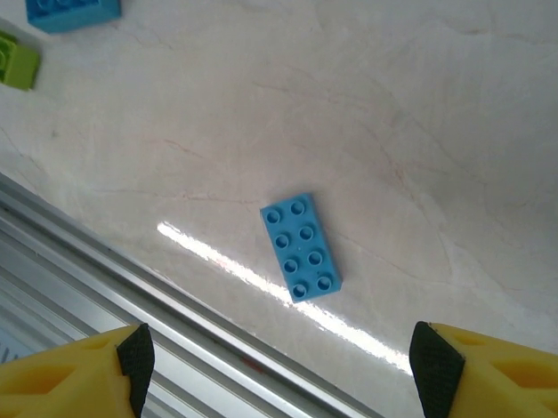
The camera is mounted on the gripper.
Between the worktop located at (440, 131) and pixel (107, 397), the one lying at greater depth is the worktop located at (440, 131).
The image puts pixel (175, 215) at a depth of 256 mm.
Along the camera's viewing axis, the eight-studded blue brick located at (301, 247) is 216 mm out.
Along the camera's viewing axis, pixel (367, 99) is 219 mm out.
